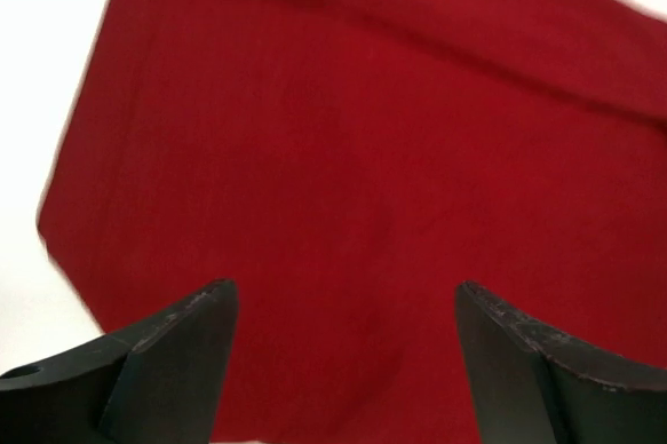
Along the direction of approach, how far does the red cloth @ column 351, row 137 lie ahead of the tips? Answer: approx. 5.5 inches
